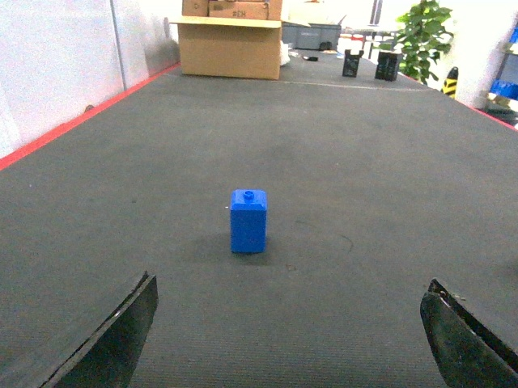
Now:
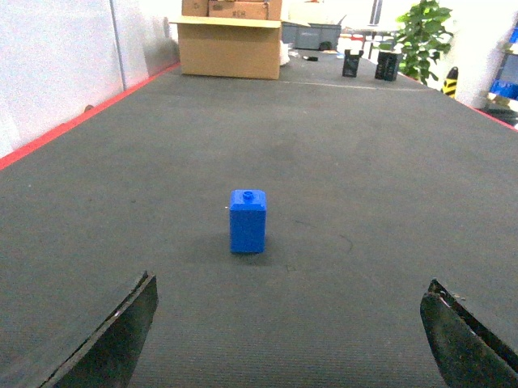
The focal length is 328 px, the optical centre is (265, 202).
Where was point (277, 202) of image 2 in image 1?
[277, 202]
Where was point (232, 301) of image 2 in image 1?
[233, 300]
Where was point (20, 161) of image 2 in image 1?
[21, 161]
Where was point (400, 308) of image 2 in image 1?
[401, 308]
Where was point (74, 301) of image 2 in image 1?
[75, 301]
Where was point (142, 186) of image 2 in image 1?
[142, 186]
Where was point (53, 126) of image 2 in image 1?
[53, 126]
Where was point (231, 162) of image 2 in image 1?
[232, 161]
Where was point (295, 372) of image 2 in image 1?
[295, 371]
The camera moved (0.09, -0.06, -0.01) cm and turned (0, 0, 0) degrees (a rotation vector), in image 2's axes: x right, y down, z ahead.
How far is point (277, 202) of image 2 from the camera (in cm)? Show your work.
Same point in image 1: (277, 202)
Lens distortion: small
With the camera's turn undone = (277, 202) rotated by (0, 0, 0) degrees = (277, 202)
Disparity in x = 277 - 277 = 0 px, too small to triangulate
Estimated depth ~ 54.5 cm
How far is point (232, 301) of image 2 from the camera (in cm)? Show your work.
Same point in image 1: (233, 300)
Lens distortion: small
With the camera's turn undone = (233, 300) rotated by (0, 0, 0) degrees = (233, 300)
Disparity in x = 233 - 232 = 1 px, too small to triangulate
Estimated depth ~ 36.2 cm
